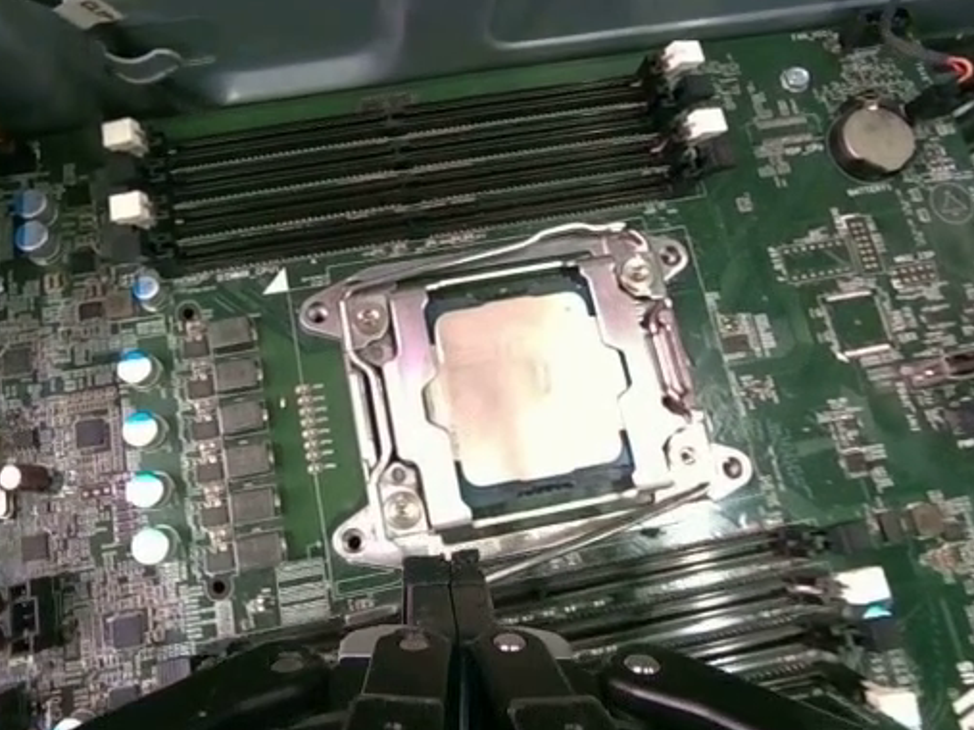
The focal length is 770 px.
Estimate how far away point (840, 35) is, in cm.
22.3
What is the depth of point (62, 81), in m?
0.189
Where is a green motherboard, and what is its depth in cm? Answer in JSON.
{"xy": [825, 237], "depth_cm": 20.6}
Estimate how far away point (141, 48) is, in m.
0.186
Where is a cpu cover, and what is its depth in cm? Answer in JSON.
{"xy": [398, 402], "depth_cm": 18.3}
